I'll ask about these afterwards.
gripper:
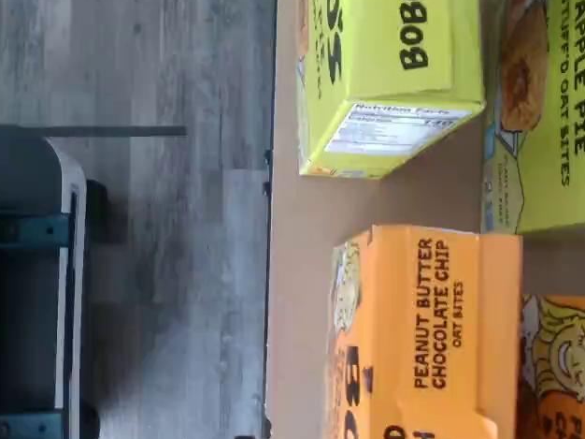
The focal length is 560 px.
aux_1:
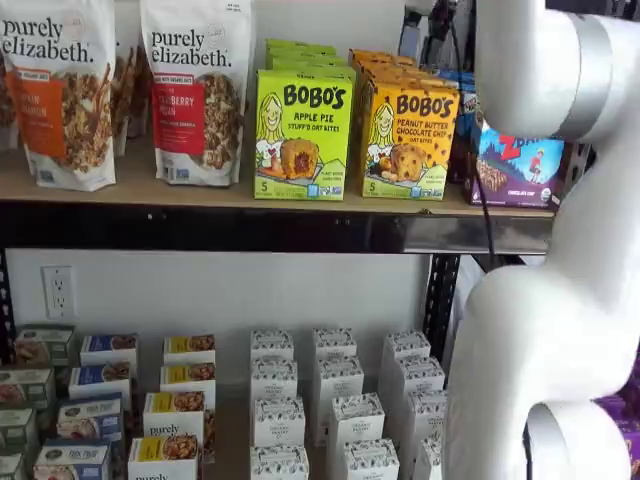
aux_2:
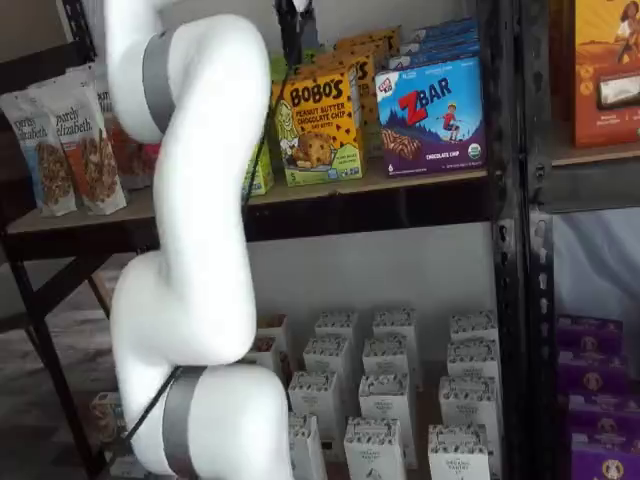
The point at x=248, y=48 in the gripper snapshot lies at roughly 97.1 cm from the camera.
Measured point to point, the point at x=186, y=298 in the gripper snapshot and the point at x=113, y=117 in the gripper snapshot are 32.5 cm apart.
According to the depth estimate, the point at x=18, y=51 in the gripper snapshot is 96.9 cm from the camera.
